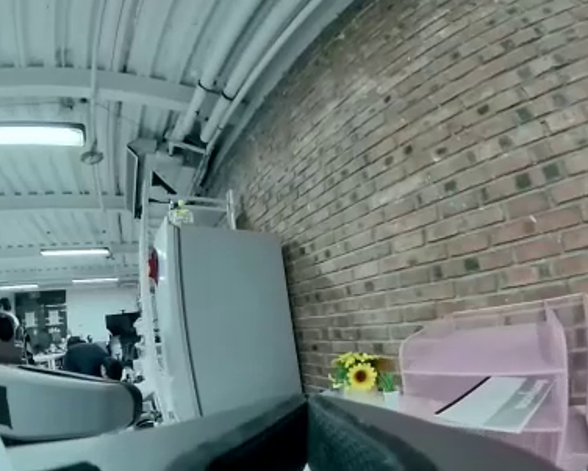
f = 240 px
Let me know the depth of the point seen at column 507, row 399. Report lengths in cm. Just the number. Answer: 22
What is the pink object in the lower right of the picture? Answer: A desk organizer
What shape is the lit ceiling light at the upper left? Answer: Long and rectangular
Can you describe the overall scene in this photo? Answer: The photo shows an indoor workspace with a brick wall on the right and a white ceiling with pipes and lights. A tall pale cabinet-like unit stands near the wall, with yellow flowers and a pink organizer to its right. On the left, the room stretches back to people and equipment in the distance.
